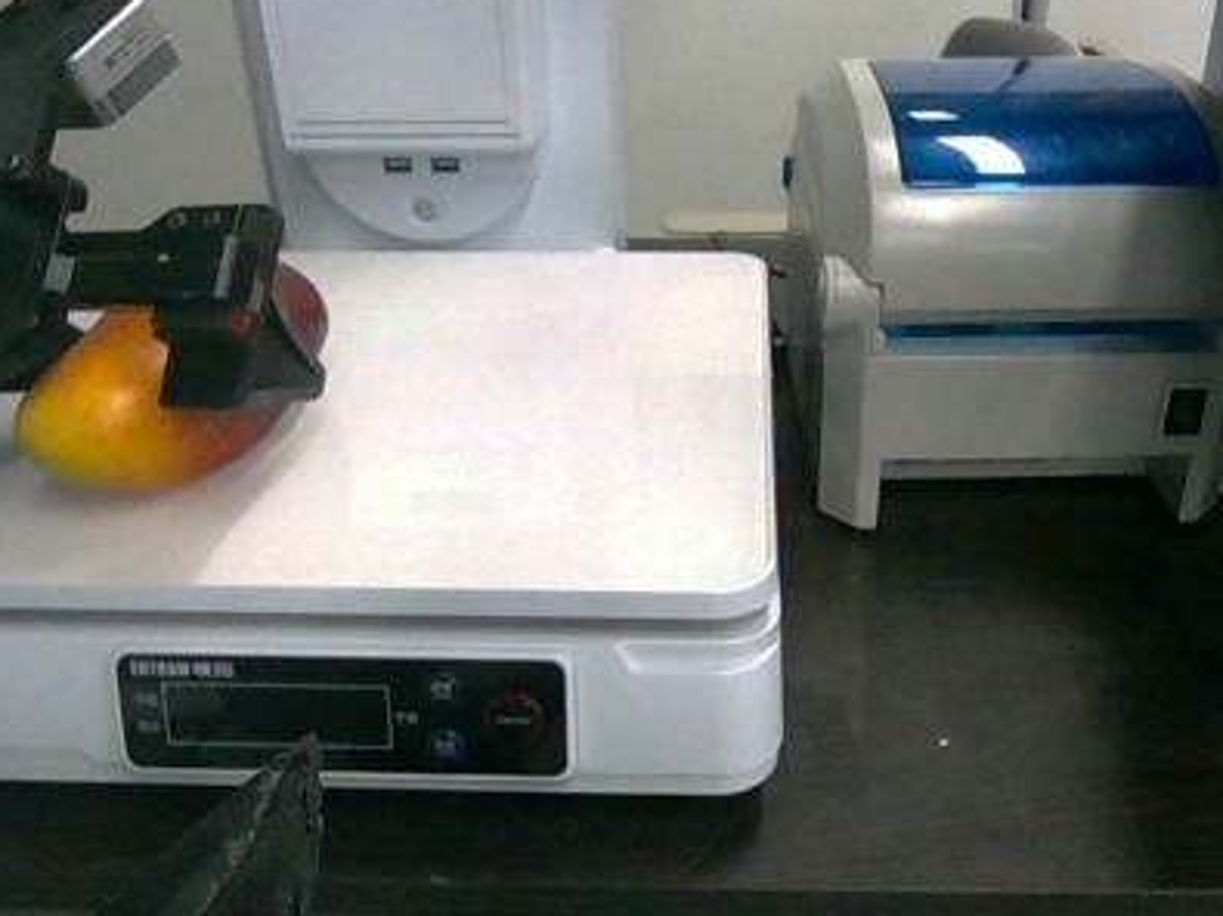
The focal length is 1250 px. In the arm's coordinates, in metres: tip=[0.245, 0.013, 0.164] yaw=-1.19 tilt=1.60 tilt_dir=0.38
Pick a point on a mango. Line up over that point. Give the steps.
Mango: at (156, 413)
Spot straight below the gripper: below the image
Offset right in the image ≈ -0.177 m
Offset up in the image ≈ 0.258 m
Image right, in the arm's axes = (cos(yaw), sin(yaw)) = (cos(-1.19), sin(-1.19)) = (0.372, -0.928)
Image up, in the arm's axes = (-sin(yaw), cos(yaw)) = (0.928, 0.372)
Move = offset right * image right + offset up * image up = -0.177 * (0.372, -0.928) + 0.258 * (0.928, 0.372) = (0.174, 0.260) m
New position = tip + move = (0.245, 0.013) + (0.174, 0.260) = (0.419, 0.273) m
Distance to move = sqrt(0.174^2 + 0.260^2) = 0.313 m
Already lined up (within 0.02 m)? 0.313 >= 0.02, so no
